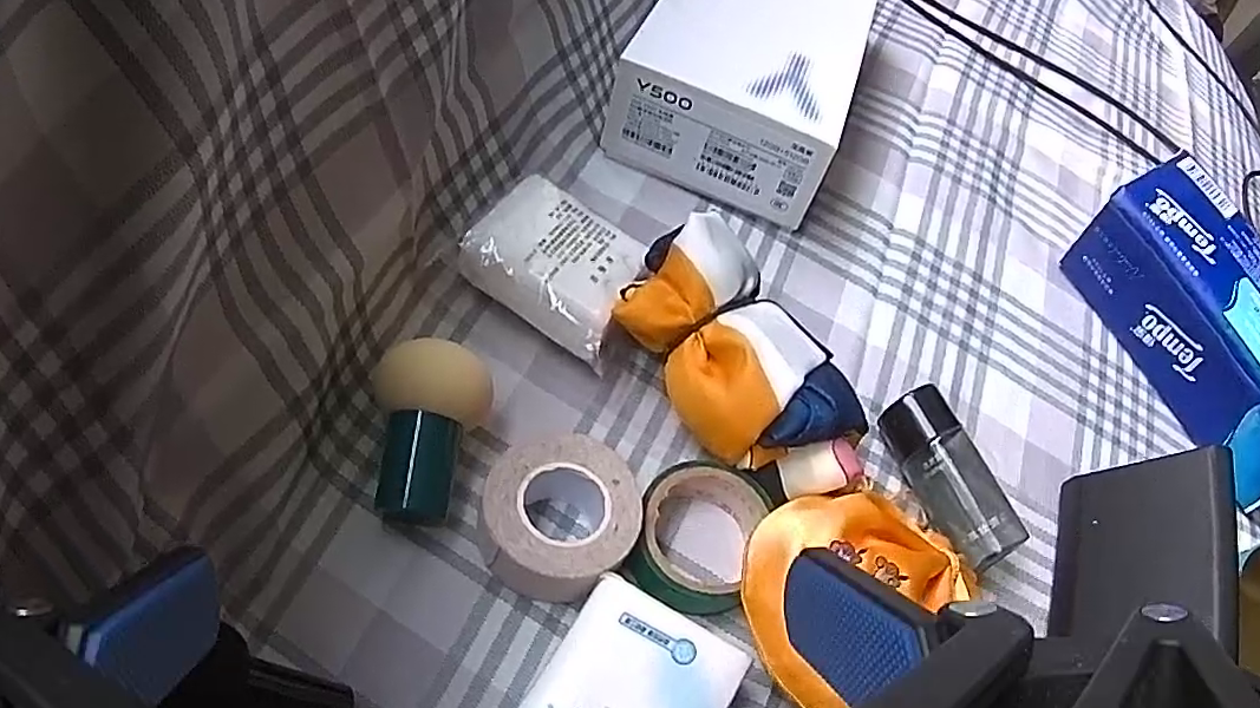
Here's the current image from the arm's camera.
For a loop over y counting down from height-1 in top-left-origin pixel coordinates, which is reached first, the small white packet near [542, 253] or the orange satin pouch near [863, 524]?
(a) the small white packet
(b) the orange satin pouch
b
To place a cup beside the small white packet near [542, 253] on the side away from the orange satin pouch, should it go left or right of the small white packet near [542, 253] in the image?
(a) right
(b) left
b
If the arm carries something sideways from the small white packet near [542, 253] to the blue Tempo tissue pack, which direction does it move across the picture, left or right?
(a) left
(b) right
b
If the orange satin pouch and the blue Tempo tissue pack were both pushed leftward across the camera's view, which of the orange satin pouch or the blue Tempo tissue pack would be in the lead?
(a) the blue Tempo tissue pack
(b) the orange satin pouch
b
